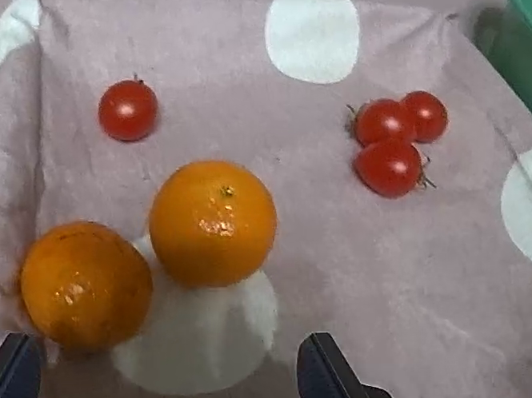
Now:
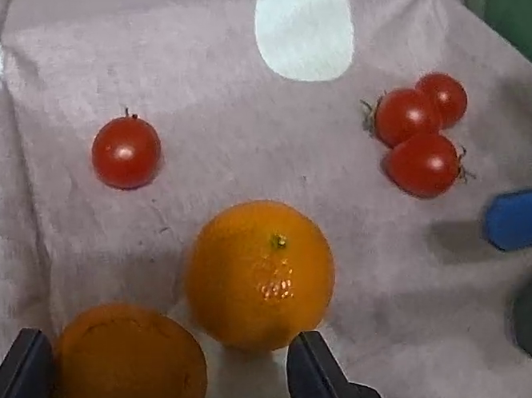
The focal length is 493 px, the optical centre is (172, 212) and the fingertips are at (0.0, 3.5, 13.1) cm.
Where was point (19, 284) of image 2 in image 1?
[14, 193]
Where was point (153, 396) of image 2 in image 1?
[102, 302]
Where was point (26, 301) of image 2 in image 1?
[16, 207]
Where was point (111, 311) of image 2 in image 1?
[83, 226]
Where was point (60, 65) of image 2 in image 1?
[87, 31]
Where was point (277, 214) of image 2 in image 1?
[234, 172]
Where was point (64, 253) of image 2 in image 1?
[57, 182]
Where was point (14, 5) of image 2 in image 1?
out of view
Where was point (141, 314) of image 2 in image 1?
[106, 233]
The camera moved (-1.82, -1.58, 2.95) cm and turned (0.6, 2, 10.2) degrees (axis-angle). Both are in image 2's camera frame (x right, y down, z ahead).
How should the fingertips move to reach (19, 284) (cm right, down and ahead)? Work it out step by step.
In image 1: (14, 193)
Lens distortion: small
With the camera's turn undone = (14, 193) rotated by (-0.6, -2, -10.2) degrees = (-6, 228)
Disparity in y = 228 − 284 = -56 px
Pixels from centre = 228 − 212 = 16 px
Depth = (focal length × move down − pixels from centre × move ahead) / disparity = (493 × (-1.58) − 16 × 2.95) / (-56) = (-778.94 − 47.2) / (-56) = -826.14 / (-56) = 14.8 cm
Right of the camera ≈ -4.8 cm
Down from the camera ≈ 2.2 cm
From the fingertips = (right, down, depth) − fingertips = (-4.8, 2.2, 14.8) − (0.0, 3.5, 13.1) = (-4.8, -1.3, 1.7) cm
Between the fingers? no
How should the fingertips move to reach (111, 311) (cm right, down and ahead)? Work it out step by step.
In image 1: (83, 226)
Lens distortion: small
With the camera's turn undone = (83, 226) rotated by (-0.6, -2, -10.2) degrees = (70, 248)
Disparity in y = 248 − 311 = -63 px
Pixels from centre = 248 − 212 = 36 px
Depth = (focal length × move down − pixels from centre × move ahead) / disparity = (493 × (-1.58) − 36 × 2.95) / (-63) = (-778.94 − 106.2) / (-63) = -885.14 / (-63) = 14.0 cm
Right of the camera = (x − centre x) × depth / focal length = (111 − 172) × 14.0 / 493 = -1.7 cm
Down from the camera = (y − centre y) × depth / focal length = (311 − 212) × 14.0 / 493 = 2.8 cm
From the fingertips = (right, down, depth) − fingertips = (-1.7, 2.8, 14.0) − (0.0, 3.5, 13.1) = (-1.7, -0.7, 0.9) cm
Between the fingers? maybe
